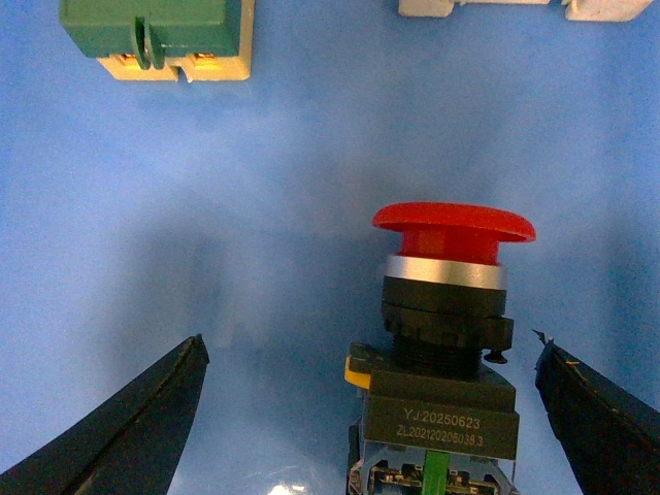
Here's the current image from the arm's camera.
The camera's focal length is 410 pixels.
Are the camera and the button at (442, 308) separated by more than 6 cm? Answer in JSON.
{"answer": true}
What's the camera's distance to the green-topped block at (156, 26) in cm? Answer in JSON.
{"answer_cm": 9.9}
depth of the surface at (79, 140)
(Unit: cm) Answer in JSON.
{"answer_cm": 13.0}
